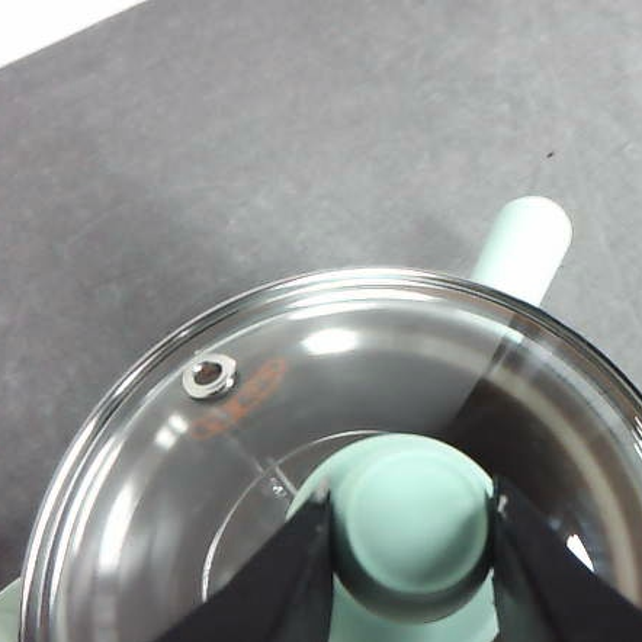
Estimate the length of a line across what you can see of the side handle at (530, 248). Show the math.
Actual span ≈ 3.2 cm
Opposite edges: (489, 230), (561, 262)
Apparent span = √((561 - 489)² + (262 - 230)²) = 79 px
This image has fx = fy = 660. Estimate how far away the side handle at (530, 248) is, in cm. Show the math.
Depth = focal length × actual span / apparent span = 660 × 3.2 / 79 = 26.7 cm
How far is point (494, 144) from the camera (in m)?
0.437
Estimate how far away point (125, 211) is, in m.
0.386
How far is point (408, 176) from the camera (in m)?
0.418
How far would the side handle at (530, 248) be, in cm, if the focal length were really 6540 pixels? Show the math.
Depth = focal length × actual span / apparent span = 6540 × 3.2 / 79 = 264.9 cm
